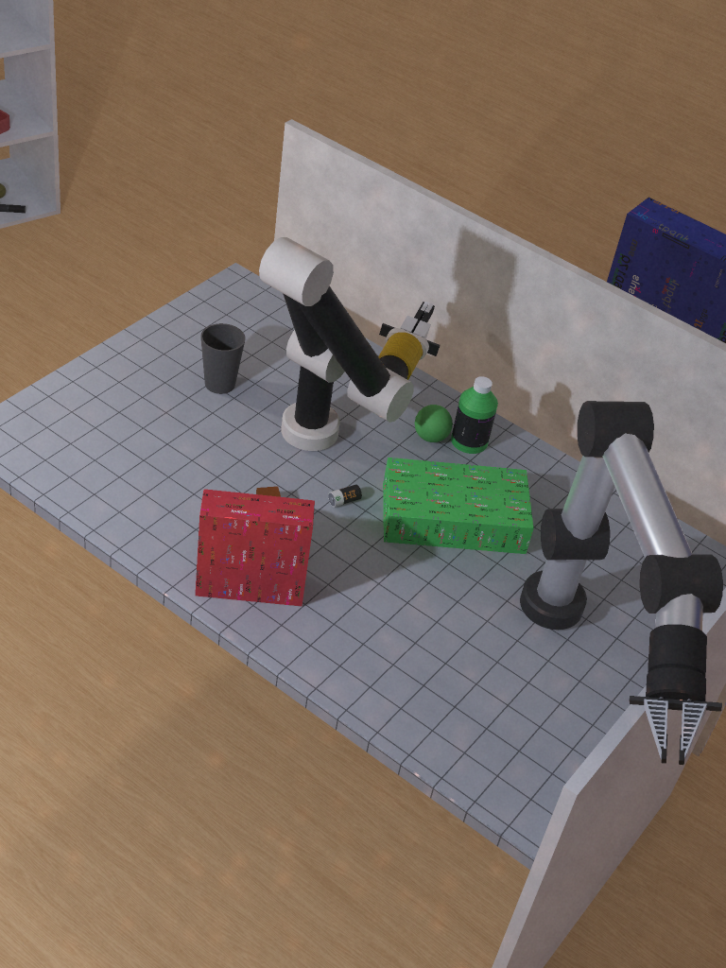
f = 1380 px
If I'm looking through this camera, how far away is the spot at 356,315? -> roughly 2.80 metres
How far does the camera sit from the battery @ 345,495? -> roughly 2.28 metres
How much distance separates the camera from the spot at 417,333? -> roughly 2.45 metres
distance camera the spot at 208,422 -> roughly 2.40 metres
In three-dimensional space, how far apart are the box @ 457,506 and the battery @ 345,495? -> roughly 0.19 metres
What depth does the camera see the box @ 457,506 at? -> roughly 2.23 metres
